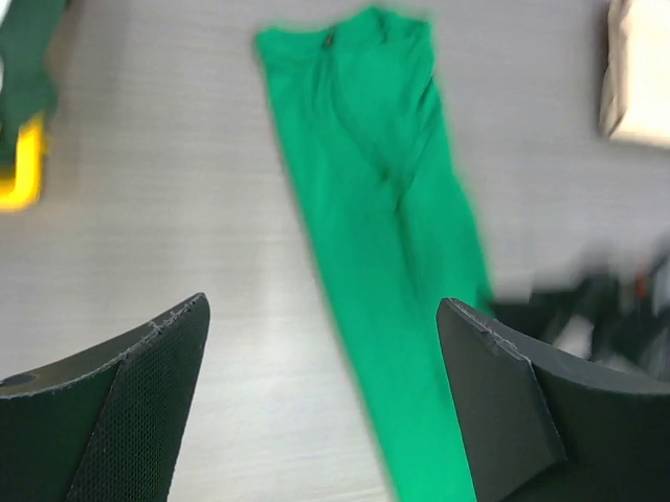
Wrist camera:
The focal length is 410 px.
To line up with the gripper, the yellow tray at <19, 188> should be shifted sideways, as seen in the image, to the right.
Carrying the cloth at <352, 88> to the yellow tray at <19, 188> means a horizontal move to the left in the frame.
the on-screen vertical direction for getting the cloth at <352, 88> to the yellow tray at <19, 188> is down
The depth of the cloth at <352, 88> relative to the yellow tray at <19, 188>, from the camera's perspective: farther.
